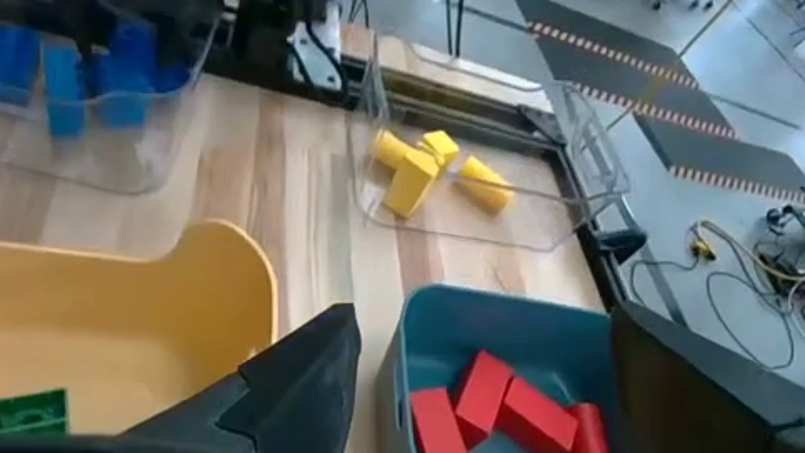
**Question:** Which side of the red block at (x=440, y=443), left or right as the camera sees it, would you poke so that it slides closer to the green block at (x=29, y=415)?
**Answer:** right

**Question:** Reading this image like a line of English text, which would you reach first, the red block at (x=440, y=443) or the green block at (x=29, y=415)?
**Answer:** the green block

